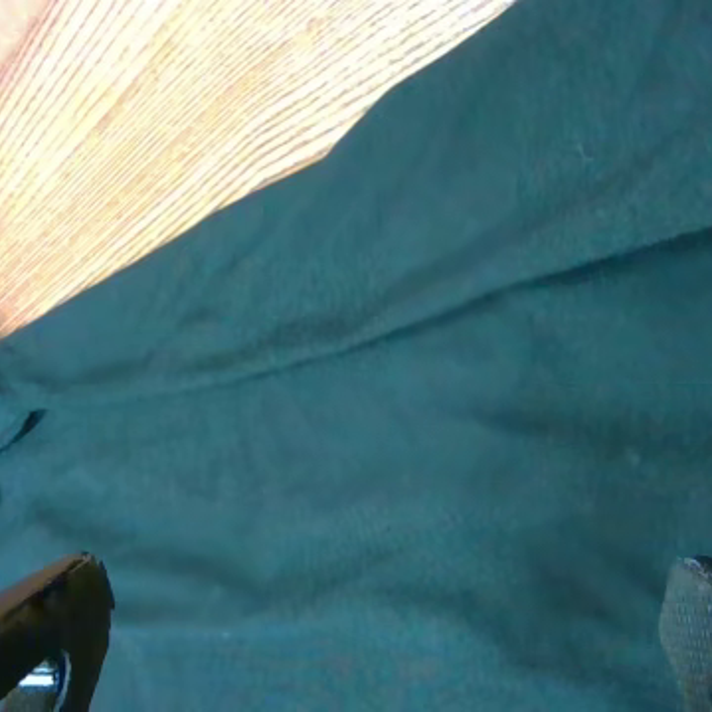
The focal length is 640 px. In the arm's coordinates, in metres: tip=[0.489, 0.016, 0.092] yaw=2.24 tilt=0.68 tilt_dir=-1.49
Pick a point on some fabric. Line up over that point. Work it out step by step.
Fabric: at (600, 337)
Going straight down, the gripper lands at: (585, 460)
Gap right in the picture ≈ 0.004 m
Gap up in the picture ≈ 0.034 m
Picture right, in the arm's axes = (cos(yaw), sin(yaw)) = (cos(2.24), sin(2.24)) = (-0.620, 0.784)
Picture up, in the arm's axes = (-sin(yaw), cos(yaw)) = (-0.784, -0.620)
Move = gap right × picture right + gap up × picture up = 0.004 × (-0.620, 0.784) + 0.034 × (-0.784, -0.620) = (-0.029, -0.018) m
Goal = tip + move = (0.489, 0.016) + (-0.029, -0.018) = (0.460, -0.002) m
Distance to move = √((-0.029)² + (-0.018)²) = 0.034 m
Lined up already (within 0.02 m)? 0.034 ≥ 0.02, so no
